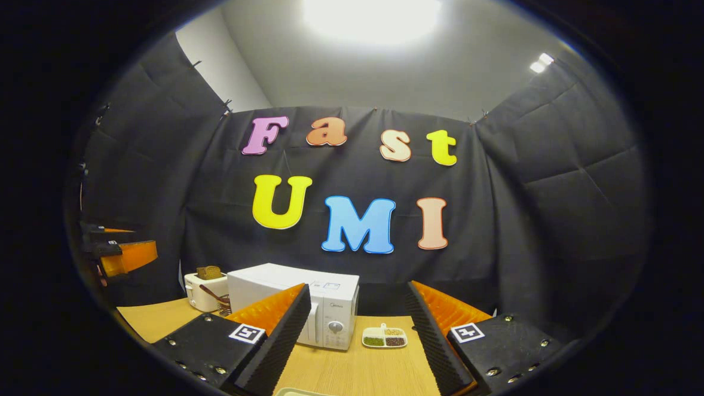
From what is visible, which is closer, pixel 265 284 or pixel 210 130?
pixel 265 284

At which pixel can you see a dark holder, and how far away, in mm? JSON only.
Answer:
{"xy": [220, 301], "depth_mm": 468}

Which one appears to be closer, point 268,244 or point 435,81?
point 268,244

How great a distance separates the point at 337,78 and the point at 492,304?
9.091ft

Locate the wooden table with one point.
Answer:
(363,374)

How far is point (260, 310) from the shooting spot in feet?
0.30

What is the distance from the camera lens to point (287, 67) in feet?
5.94

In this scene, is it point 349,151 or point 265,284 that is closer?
point 265,284

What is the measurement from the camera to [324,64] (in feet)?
5.70

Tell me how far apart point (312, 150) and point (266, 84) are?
207.3 cm

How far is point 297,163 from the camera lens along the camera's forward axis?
3.294ft

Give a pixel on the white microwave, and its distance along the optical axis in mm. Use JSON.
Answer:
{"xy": [321, 310], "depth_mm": 415}

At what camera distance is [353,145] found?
1.02 meters

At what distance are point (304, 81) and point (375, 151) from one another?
6.277 ft

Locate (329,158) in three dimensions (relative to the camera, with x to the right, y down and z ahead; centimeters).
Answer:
(-12.0, -24.2, 99.7)

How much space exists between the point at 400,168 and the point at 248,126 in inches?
41.05

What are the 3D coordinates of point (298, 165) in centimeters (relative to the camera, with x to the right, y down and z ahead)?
(-29.1, -20.2, 99.9)

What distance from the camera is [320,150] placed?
101.6 cm

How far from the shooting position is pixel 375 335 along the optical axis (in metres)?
0.48

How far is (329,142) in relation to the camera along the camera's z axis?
1.03 meters
